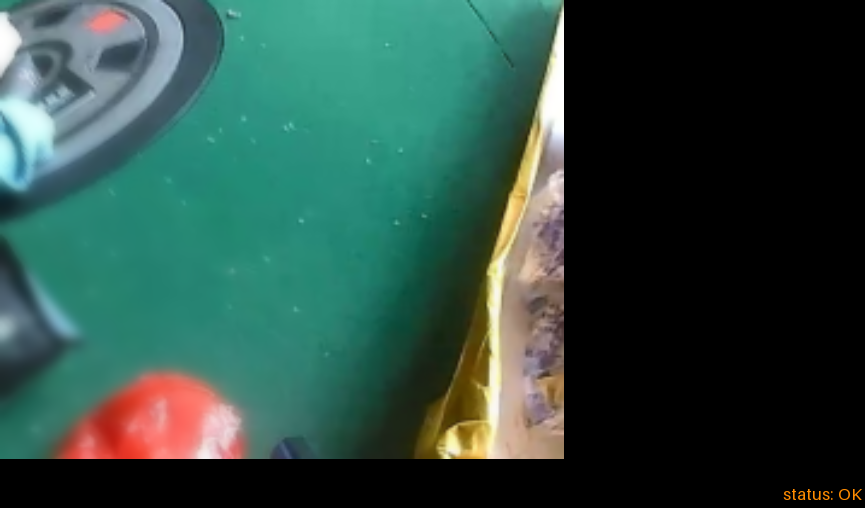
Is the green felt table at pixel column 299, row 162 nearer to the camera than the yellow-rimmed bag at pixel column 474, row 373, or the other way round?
The yellow-rimmed bag
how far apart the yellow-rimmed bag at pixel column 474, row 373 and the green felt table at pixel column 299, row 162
0.121 metres
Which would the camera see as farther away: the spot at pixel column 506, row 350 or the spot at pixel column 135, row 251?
The spot at pixel column 135, row 251
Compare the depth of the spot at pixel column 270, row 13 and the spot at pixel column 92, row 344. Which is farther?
The spot at pixel column 270, row 13
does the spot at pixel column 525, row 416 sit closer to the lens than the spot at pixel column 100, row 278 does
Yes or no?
Yes
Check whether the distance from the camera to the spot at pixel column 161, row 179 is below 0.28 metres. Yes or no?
Yes
